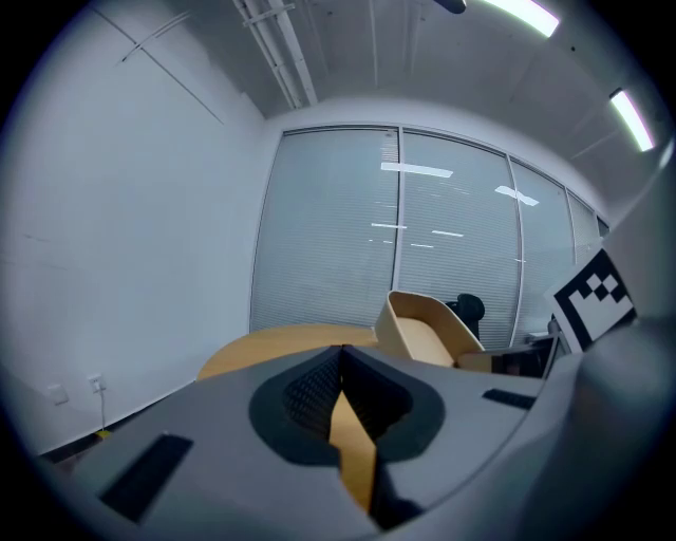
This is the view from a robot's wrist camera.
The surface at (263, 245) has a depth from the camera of 1.115 m.
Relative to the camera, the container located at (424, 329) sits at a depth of 0.210 m.
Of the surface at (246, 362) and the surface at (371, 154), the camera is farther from the surface at (371, 154).
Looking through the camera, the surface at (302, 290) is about 1.078 m away.
